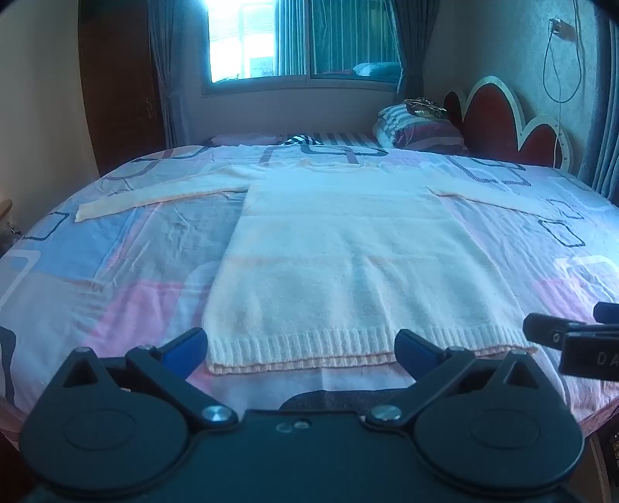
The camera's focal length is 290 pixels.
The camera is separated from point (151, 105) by 192 centimetres.
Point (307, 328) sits 26 centimetres from the camera.
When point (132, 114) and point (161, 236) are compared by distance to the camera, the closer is point (161, 236).
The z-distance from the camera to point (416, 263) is 35 centimetres.
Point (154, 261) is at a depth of 36 centimetres.
